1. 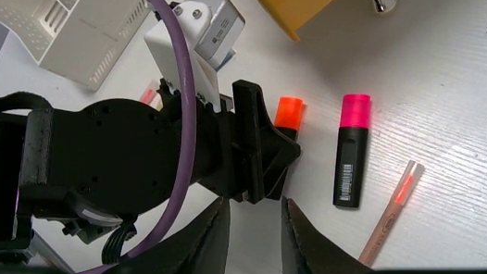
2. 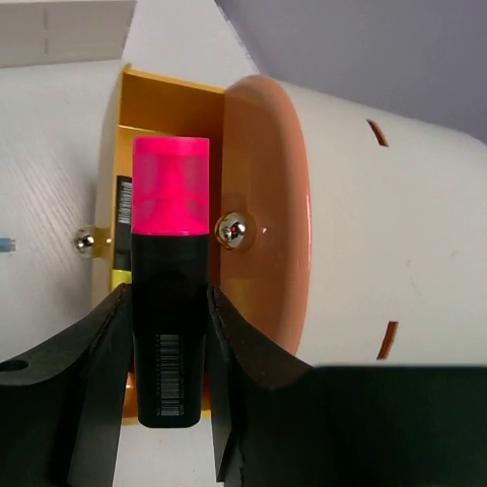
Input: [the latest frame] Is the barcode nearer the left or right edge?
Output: Left
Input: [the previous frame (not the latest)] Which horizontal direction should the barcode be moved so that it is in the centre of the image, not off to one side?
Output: Left
